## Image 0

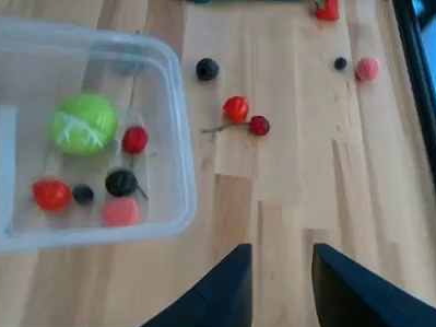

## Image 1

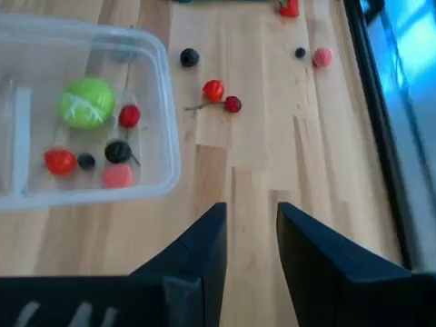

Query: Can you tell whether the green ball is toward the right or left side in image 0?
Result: left
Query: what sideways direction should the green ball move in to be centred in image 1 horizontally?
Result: right
